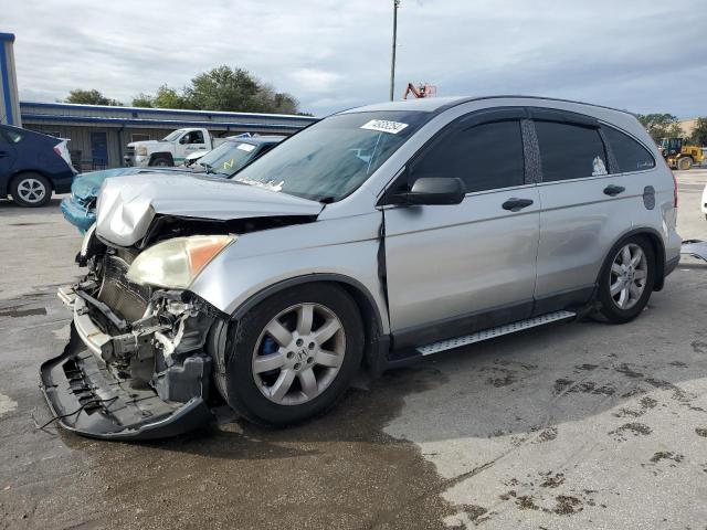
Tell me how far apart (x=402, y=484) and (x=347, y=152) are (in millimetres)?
2061

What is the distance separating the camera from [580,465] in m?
2.85

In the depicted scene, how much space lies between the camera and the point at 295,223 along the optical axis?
3123 millimetres

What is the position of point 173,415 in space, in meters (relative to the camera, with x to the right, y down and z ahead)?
(-0.86, 0.73, 2.81)

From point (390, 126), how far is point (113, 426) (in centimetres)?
241

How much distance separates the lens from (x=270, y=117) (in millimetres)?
40625

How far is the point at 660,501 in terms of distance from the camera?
8.38ft

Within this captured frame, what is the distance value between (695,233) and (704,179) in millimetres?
22910

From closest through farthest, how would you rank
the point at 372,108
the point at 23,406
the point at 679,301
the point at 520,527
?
the point at 520,527
the point at 23,406
the point at 372,108
the point at 679,301

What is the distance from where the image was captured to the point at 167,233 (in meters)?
3.23

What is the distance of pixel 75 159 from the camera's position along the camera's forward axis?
115 ft

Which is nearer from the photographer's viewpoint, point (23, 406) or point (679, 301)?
point (23, 406)

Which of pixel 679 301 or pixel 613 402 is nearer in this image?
pixel 613 402

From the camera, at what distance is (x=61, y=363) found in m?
3.65

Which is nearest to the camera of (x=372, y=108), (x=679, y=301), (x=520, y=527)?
(x=520, y=527)

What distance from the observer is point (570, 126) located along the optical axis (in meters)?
4.53

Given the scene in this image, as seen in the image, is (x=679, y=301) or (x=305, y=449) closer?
(x=305, y=449)

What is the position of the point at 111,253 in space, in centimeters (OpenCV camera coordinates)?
(-154, -7, 371)

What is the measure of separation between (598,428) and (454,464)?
2.99 ft

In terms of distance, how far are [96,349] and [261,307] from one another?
92cm

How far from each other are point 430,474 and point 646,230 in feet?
10.5

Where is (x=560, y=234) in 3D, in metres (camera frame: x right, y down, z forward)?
(1.51, -0.22, 4.25)

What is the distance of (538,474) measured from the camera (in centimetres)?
278
